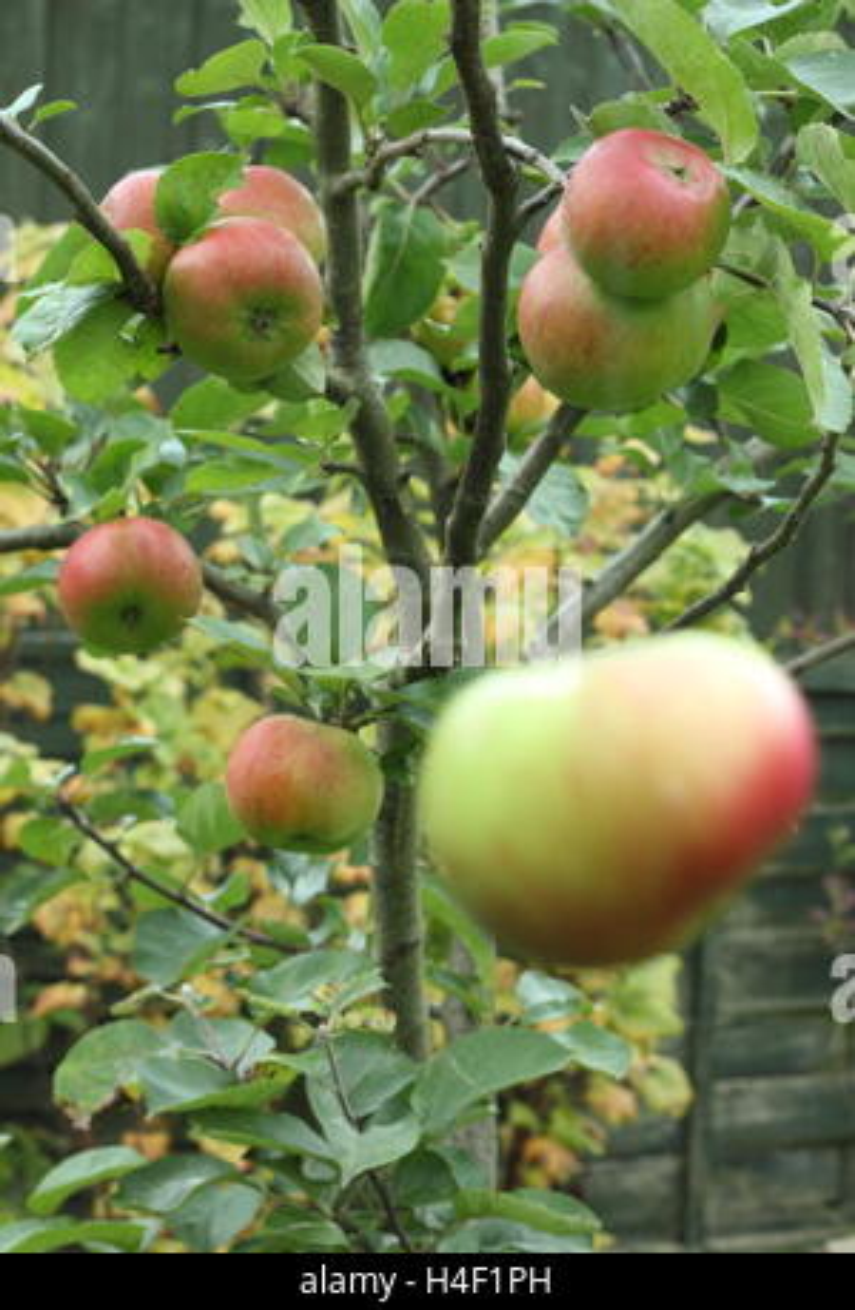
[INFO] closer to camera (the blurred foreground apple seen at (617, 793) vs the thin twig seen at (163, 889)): blurred foreground apple
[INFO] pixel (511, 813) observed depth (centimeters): 52.5
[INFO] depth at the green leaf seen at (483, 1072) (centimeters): 108.6
